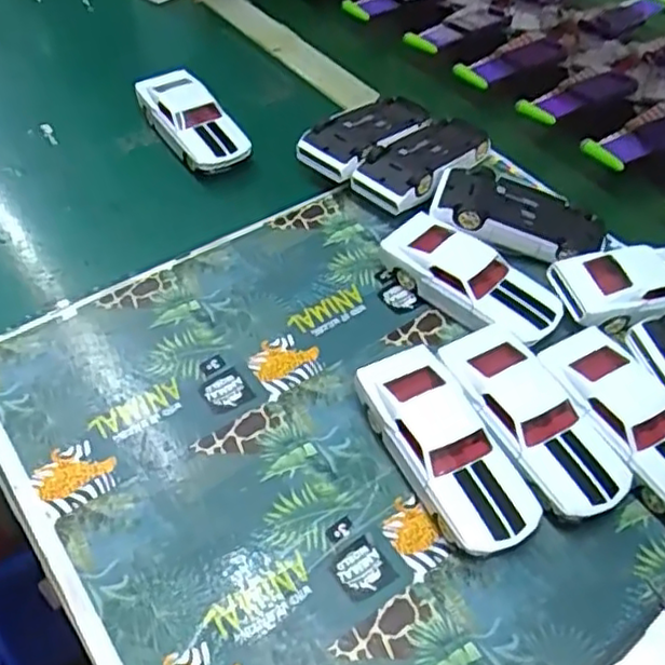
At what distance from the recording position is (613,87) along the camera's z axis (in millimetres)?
628

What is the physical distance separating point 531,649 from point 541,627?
0.041 ft

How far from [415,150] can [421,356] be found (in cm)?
20.2

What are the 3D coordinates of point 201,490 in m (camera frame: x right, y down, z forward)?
(-0.075, 0.090, 0.401)

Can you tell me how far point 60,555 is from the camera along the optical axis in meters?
0.375

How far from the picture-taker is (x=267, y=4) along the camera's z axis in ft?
2.563

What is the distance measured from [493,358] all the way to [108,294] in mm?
268

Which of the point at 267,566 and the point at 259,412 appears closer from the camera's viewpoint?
the point at 267,566

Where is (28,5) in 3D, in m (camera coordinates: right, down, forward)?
(-0.344, -0.370, 0.795)

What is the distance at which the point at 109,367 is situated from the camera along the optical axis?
18.01 inches

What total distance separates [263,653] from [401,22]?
61.9cm

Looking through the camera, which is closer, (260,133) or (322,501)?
(322,501)

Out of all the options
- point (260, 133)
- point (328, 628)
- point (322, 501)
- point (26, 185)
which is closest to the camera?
point (328, 628)

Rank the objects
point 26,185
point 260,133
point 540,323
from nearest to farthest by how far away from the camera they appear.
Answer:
1. point 540,323
2. point 26,185
3. point 260,133

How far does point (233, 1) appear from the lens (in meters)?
0.778

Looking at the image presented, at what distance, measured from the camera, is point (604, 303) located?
46.1 centimetres

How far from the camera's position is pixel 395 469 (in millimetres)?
412

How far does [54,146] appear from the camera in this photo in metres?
0.619

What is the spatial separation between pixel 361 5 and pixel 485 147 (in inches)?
10.58

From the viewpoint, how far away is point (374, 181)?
53.1 cm

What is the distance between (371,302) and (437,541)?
180 mm

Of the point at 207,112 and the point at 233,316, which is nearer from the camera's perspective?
the point at 233,316

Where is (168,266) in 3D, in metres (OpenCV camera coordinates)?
(-0.120, -0.049, 0.514)
